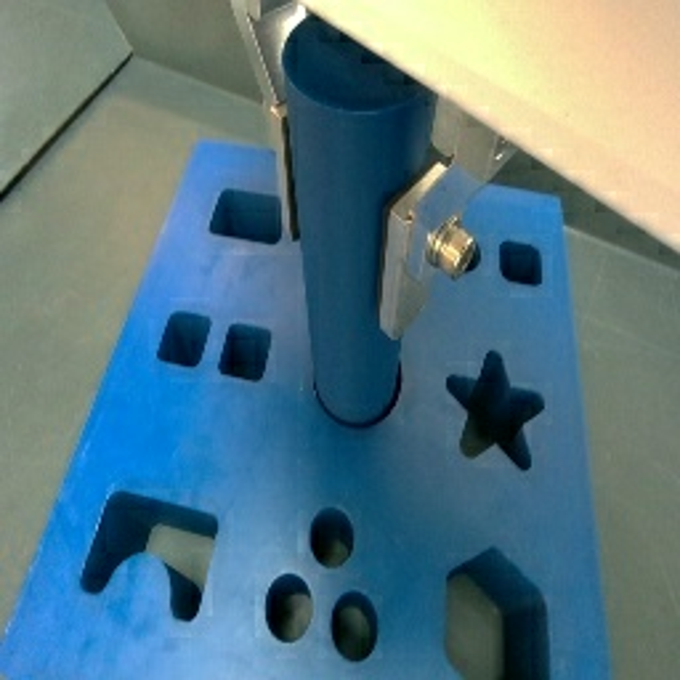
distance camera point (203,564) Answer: The depth is 21.2 cm.
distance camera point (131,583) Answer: The depth is 16.7 cm.
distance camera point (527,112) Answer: The depth is 6.4 cm.
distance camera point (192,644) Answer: The depth is 15.8 cm.
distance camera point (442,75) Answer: The depth is 7.0 cm.
